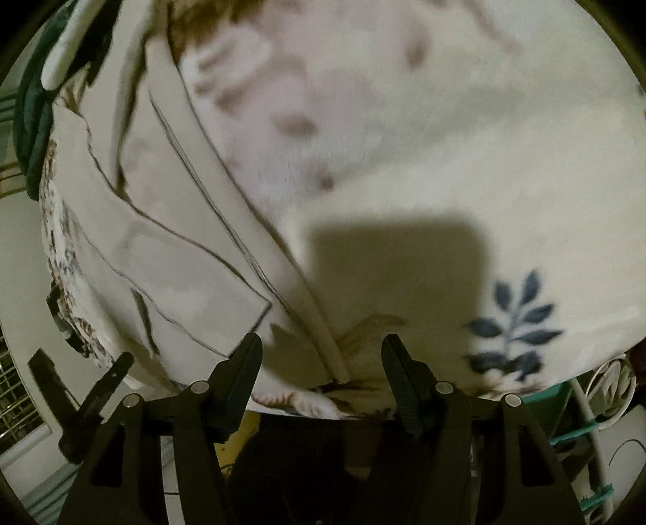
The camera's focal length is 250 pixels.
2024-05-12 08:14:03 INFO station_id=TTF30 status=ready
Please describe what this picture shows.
The picture shows a black gripper with its fingers near a cream-coloured floral blanket, on which a pale garment with dark seams is lying.
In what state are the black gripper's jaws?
Open
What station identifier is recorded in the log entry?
The recorded station identifier is TTF30.
Which lies at a shorter distance from the camera: the surface at (227, 242) or the surface at (401, 402)?
The surface at (401, 402).
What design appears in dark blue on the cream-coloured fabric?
It is a sprig with several leaves.
Checking: how far is the surface at (227, 242) from the printed cloth at pixel (464, 162)?
149 mm.
